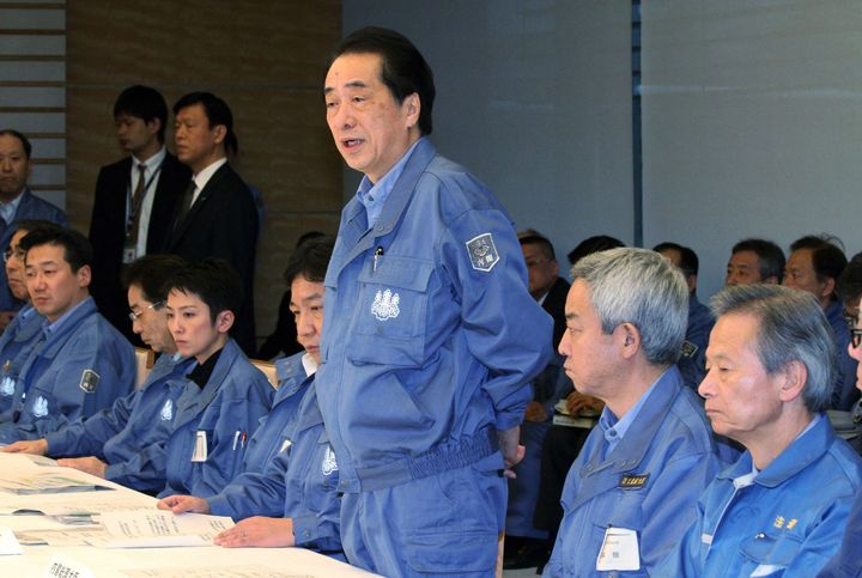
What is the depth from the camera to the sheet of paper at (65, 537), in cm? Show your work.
Opposite edges: (16, 538), (106, 536)
True span across the view ≈ 16.8 cm
Span in pixels = √((106 - 16)² + (538 - 536)²) = 90 px
Focal length ≈ 2180 px
Distance = focal length · true span / span in pixels = 2180 · 16.8 / 90 = 406.9 cm
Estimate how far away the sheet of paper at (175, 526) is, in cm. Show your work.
Opposite edges: (99, 522), (234, 522)
True span across the view ≈ 26.5 cm
Span in pixels = 234 - 99 = 135 px
Distance = focal length · true span / span in pixels = 2180 · 26.5 / 135 = 427.9 cm
